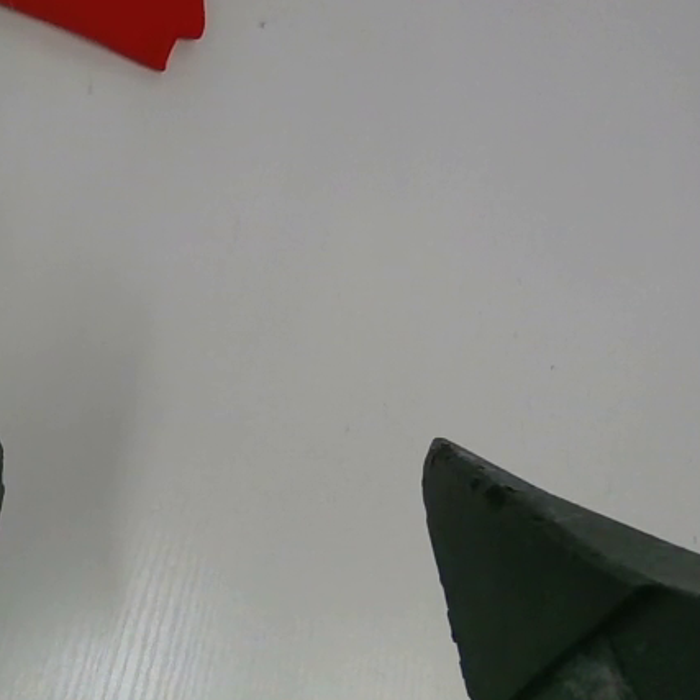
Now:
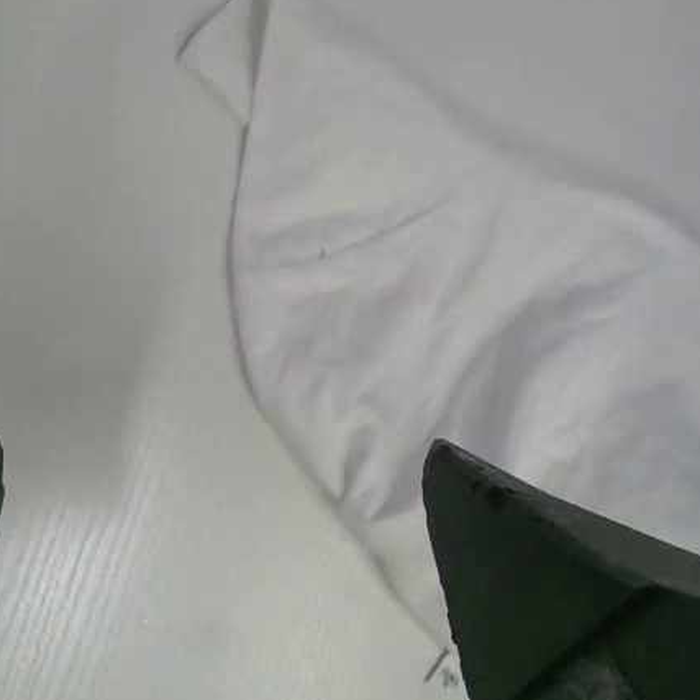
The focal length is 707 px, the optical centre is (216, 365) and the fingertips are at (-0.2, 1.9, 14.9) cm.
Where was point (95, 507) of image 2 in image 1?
[116, 640]
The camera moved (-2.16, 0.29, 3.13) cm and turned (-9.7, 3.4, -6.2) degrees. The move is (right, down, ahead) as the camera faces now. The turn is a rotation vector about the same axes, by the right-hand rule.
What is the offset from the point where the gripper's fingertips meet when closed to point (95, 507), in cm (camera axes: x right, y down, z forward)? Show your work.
Match in image 1: (116, 640)
Lens distortion: small
With the camera's turn undone = (116, 640) rotated by (9.7, -3.4, 6.2) degrees = (57, 498)
Parallax in x = 57 - 95 = -38 px
Pixels from centre = 57 - 216 = -159 px
Depth = (focal length × move right - pixels from centre × move ahead) / parallax = (707 × (-2.16) - (-159) × 3.13) / (-38) = (-1527.12 - (-497.67)) / (-38) = -1029.45 / (-38) = 27.1 cm
Right of the camera = (x - centre x) × depth / focal length = (95 - 216) × 27.1 / 707 = -4.6 cm
Down from the camera = (y - centre y) × depth / focal length = (507 - 365) × 27.1 / 707 = 5.4 cm
Offset = (right, down, depth) - fingertips = (-4.6, 5.4, 27.1) - (-0.2, 1.9, 14.9) = (-4.4, 3.5, 12.2) cm
Between the fingers? no
